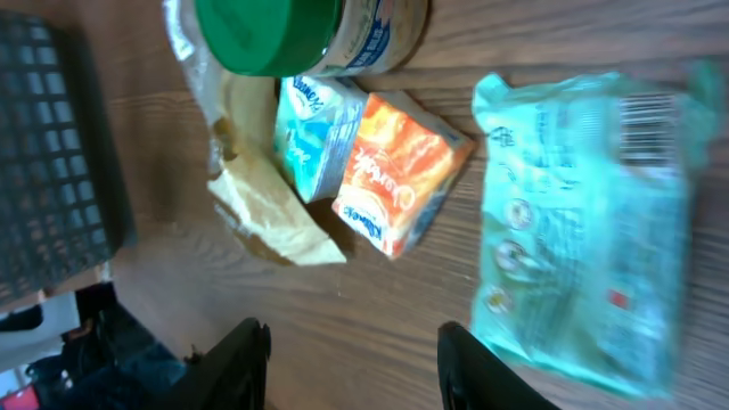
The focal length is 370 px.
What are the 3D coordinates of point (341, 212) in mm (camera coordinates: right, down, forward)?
(-12, 5, 214)

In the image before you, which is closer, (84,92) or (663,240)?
(663,240)

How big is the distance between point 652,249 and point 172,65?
1.320 ft

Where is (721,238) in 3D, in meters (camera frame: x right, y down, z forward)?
(0.125, 0.012, 0.127)

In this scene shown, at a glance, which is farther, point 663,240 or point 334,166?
point 334,166

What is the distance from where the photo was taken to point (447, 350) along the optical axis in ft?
0.286

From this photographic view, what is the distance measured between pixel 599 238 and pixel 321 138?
0.141 m

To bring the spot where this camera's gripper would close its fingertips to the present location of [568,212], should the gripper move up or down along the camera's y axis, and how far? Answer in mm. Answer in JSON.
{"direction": "up", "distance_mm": 32}

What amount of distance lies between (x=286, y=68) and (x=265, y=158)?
0.093m

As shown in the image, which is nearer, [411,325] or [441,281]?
[441,281]

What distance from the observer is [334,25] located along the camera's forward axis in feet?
0.443

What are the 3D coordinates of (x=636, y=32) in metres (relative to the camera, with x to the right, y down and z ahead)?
(0.096, -0.060, 0.128)

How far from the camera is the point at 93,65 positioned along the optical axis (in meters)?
0.518

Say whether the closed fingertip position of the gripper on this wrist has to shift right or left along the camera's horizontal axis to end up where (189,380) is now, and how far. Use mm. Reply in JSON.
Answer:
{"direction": "left", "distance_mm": 30}

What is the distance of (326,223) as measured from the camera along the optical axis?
0.266m

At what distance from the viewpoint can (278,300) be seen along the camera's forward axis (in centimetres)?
34.0

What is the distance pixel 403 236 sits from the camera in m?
0.191

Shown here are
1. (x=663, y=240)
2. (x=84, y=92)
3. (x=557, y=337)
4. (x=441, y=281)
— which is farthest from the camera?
(x=84, y=92)

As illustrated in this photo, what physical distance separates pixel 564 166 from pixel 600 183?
13mm

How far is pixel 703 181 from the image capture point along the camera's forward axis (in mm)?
126

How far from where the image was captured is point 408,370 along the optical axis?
24.8 centimetres

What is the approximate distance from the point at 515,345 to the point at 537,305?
0.77 inches

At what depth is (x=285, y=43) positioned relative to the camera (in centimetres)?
12.8

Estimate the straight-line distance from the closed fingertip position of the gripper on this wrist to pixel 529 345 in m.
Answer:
0.089

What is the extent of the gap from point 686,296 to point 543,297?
0.167 ft

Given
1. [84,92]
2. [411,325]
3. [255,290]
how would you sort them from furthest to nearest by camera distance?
[84,92] → [255,290] → [411,325]

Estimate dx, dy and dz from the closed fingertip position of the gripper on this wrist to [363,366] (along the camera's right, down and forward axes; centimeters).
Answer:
(0.2, 8.8, 18.4)
